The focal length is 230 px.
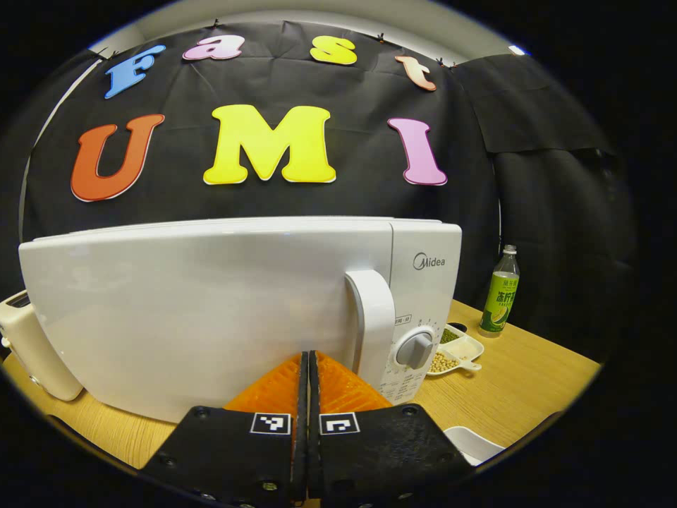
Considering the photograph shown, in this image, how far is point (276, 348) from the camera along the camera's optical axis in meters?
0.13

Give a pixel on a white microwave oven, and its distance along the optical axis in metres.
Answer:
[228, 310], 0.116 metres

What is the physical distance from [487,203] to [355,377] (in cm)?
90.3

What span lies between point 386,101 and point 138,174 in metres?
0.79

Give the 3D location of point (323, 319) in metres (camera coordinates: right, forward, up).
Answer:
(-0.009, 0.137, -0.047)

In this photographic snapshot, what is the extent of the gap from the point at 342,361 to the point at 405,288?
0.07m

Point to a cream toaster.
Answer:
[34,345]

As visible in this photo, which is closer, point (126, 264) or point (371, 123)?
point (126, 264)

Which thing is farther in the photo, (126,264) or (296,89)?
(296,89)

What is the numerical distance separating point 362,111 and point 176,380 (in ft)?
2.57

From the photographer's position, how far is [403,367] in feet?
0.57

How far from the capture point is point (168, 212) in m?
0.41

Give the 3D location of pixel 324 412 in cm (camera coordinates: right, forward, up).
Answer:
(-0.3, 7.3, -7.5)

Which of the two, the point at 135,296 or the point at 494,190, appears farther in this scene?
the point at 494,190

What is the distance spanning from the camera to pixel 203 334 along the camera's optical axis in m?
0.11

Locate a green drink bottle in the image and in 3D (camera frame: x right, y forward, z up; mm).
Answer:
[500, 293], at (311, 342, -82)

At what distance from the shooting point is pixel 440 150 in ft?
2.14

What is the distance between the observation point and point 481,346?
1.044ft

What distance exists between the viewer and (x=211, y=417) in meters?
0.05

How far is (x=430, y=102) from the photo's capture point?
2.098 feet
